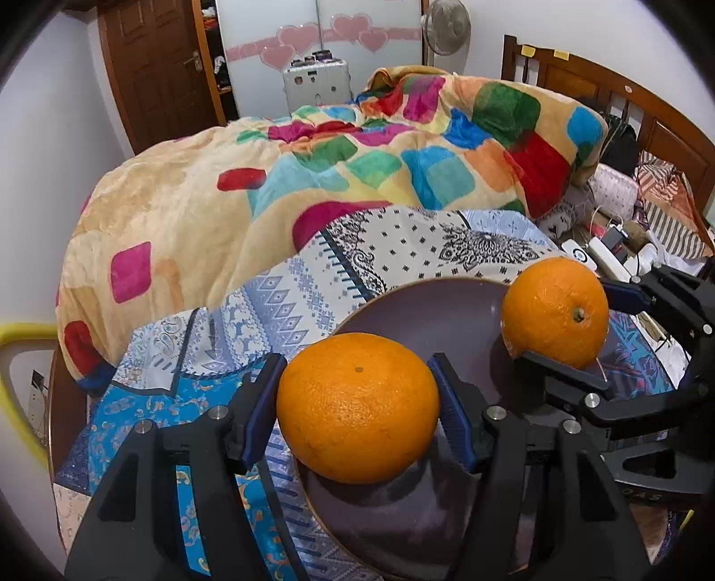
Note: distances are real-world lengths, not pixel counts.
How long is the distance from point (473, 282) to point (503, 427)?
13.3 cm

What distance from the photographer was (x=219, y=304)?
0.295 metres

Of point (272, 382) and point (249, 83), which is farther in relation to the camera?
point (249, 83)

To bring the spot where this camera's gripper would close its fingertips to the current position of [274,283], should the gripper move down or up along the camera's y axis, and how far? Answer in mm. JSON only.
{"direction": "up", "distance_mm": 40}

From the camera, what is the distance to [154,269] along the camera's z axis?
30.1 centimetres

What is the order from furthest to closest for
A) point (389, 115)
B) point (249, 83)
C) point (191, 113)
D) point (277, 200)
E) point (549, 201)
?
1. point (191, 113)
2. point (249, 83)
3. point (389, 115)
4. point (549, 201)
5. point (277, 200)

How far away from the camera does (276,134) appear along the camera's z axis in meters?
0.621

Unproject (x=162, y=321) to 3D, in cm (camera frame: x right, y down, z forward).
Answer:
(-22.7, 3.9, 25.9)

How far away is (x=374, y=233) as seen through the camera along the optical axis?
289 millimetres

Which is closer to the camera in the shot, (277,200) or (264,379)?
(264,379)

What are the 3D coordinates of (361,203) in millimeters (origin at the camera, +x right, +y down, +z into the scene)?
(3, -103, 323)

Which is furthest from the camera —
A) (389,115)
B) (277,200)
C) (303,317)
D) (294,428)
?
(389,115)

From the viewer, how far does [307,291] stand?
281 mm

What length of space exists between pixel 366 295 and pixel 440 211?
7.25 inches

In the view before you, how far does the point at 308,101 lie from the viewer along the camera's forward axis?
121.8cm

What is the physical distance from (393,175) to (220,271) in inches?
10.90

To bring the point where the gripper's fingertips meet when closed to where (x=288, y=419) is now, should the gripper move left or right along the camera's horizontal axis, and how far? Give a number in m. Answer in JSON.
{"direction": "left", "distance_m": 0.023}

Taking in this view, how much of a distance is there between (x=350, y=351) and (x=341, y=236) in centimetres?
19.9

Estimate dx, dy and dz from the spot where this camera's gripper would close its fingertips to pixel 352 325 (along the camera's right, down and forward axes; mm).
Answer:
(-4, -12, 43)

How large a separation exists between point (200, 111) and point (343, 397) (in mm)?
2488

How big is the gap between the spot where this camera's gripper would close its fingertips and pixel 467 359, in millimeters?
76

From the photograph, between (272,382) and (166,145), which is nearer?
(272,382)

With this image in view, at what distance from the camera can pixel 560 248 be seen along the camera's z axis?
480mm

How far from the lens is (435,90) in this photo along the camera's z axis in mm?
552

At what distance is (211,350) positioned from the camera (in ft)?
0.899

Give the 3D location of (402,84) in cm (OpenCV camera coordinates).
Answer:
(13.5, -62.0, 65.9)
